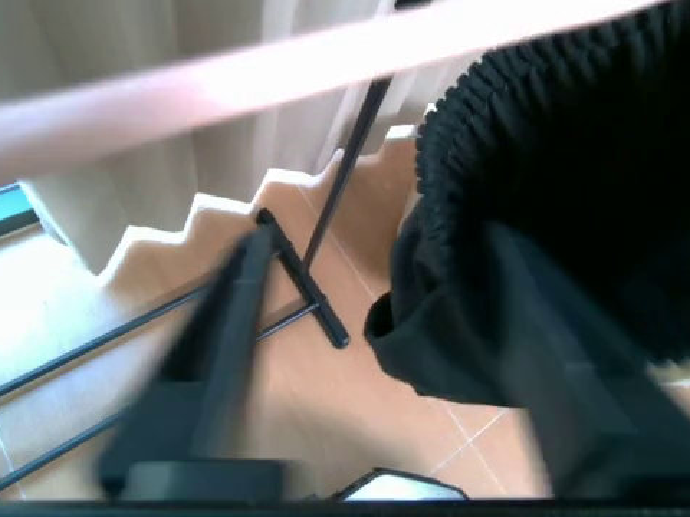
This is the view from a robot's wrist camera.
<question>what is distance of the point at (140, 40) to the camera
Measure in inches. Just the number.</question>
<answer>24.9</answer>
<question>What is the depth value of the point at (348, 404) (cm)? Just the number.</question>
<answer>107.6</answer>
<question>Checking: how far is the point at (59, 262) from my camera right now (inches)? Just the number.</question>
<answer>40.7</answer>
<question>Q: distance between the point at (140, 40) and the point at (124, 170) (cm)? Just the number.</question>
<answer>29.1</answer>
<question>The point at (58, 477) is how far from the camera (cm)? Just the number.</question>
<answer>87.7</answer>
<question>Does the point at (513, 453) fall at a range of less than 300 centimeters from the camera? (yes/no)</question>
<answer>Yes</answer>
